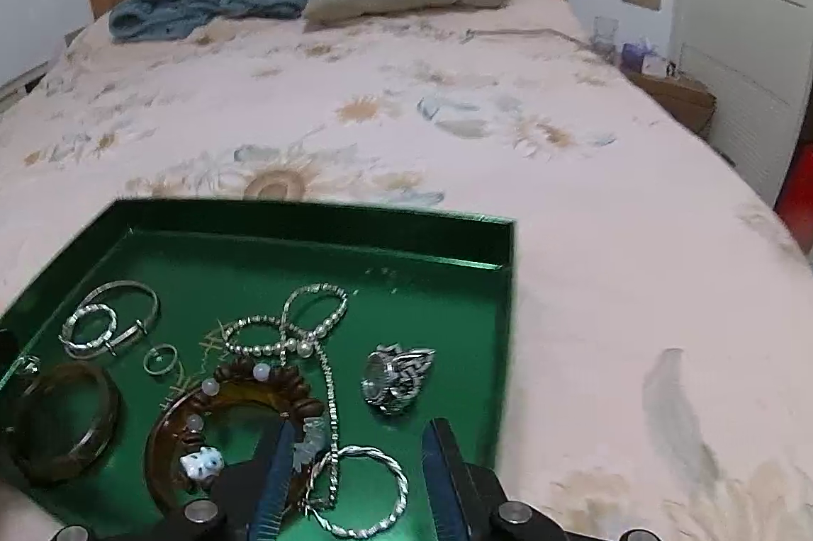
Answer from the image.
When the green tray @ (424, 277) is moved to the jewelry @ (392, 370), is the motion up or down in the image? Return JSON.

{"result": "down"}

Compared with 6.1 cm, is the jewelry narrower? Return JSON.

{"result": true}

